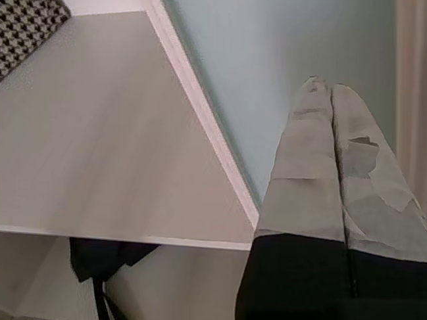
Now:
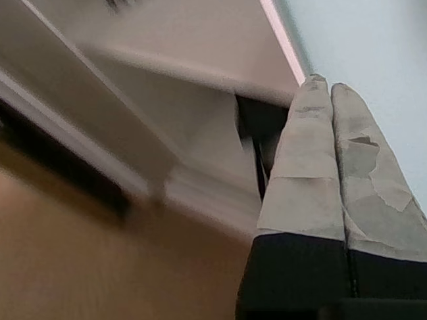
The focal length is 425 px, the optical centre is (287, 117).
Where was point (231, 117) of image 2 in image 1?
[65, 260]
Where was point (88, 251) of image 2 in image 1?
out of view
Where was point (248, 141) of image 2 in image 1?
[87, 284]
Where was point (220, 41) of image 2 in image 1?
[19, 191]
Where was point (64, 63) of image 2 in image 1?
out of view
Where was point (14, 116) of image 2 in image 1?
out of view
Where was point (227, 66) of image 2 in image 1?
[26, 217]
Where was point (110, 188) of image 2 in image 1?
out of view
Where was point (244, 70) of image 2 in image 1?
[45, 219]
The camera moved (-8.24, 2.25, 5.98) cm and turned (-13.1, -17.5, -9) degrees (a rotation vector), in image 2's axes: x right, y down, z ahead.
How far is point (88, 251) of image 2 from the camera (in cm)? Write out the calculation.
Same point in image 1: out of view, so can't triangulate
Depth by eye ~ 112.6 cm
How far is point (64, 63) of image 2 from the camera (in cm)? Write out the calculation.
Same point in image 1: out of view, so can't triangulate
Depth by eye ~ 77.1 cm
